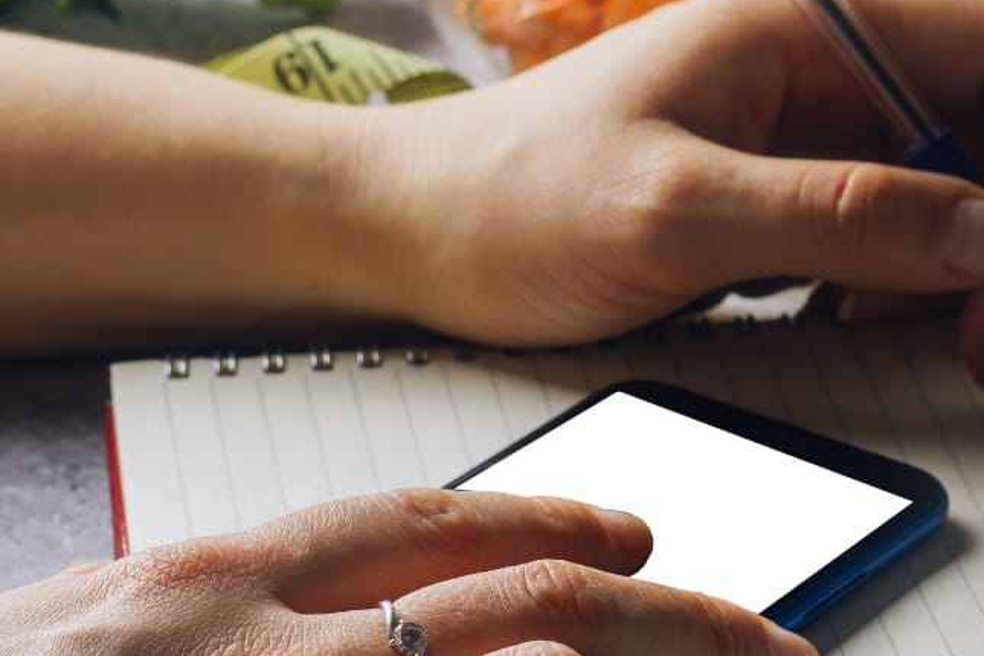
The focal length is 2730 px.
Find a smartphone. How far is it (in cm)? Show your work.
Position in the image: (725, 496)
Edges: (492, 456), (919, 540)
Apparent size = sqrt((919 - 492)^2 + (540 - 456)^2) = 435 px
Real size: about 6.9 cm
Depth = focal length * real size / apparent size = 2730 * 6.9 / 435 = 43.3 cm
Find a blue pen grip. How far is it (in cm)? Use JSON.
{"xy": [963, 170], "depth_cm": 48.6}
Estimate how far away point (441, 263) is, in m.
0.474
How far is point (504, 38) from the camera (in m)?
0.578
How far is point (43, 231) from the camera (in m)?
0.480
